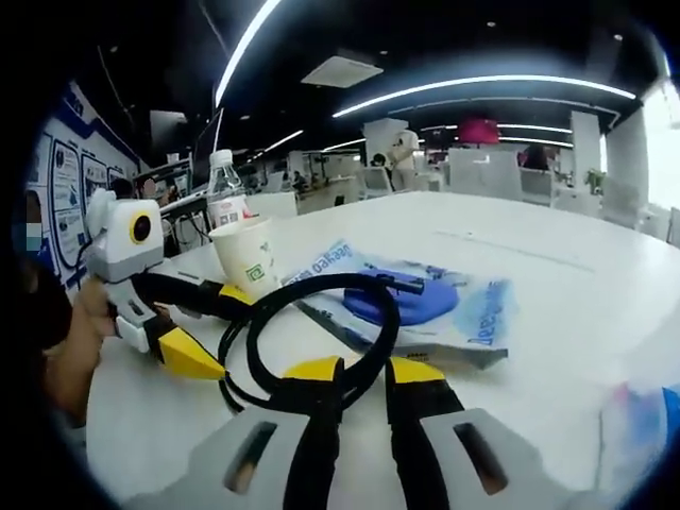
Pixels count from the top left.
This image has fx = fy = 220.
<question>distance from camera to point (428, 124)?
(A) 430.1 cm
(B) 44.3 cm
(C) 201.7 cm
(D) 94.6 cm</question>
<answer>A</answer>
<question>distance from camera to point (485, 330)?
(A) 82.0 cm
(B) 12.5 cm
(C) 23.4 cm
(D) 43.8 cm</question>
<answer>B</answer>
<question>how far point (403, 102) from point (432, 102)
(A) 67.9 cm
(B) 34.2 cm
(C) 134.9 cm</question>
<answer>A</answer>
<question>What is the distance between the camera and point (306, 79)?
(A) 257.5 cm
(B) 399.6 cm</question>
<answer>A</answer>
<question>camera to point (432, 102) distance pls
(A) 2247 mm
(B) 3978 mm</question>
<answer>B</answer>
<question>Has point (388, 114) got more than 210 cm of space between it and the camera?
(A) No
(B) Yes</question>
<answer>B</answer>
